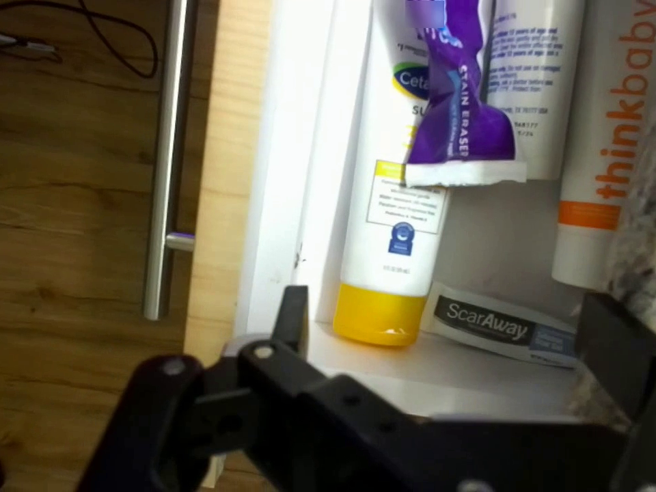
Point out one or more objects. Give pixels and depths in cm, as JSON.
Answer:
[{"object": "yellow-capped tube", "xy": [391, 240], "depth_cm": 23.0}, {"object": "thinkbaby tube", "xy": [624, 130], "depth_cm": 20.0}, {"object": "white container", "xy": [535, 89], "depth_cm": 19.8}, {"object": "ScarAway package", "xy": [490, 327], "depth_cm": 25.1}, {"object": "purple Stain Eraser packet", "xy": [467, 130], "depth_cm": 19.8}]

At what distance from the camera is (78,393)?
1.12 m

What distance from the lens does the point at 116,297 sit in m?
1.06

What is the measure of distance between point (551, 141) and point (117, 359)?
1.08 m

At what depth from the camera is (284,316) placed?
0.13m

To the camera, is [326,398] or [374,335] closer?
[326,398]

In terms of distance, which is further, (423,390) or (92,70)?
(92,70)

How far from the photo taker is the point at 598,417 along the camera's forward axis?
16.1 centimetres

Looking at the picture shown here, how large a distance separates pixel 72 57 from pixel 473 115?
97.3 cm

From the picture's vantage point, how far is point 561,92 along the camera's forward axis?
201 mm

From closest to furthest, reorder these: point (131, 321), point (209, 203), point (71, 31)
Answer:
point (209, 203)
point (71, 31)
point (131, 321)

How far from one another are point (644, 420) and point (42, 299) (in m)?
1.18

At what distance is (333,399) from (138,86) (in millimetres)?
995

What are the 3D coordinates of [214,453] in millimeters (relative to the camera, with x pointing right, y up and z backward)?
(-26, -47, -115)

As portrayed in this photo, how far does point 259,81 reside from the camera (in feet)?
0.55

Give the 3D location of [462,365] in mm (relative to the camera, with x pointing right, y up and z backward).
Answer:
(65, -58, -238)

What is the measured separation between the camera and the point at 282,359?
0.367ft

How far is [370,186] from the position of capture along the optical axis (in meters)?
0.23
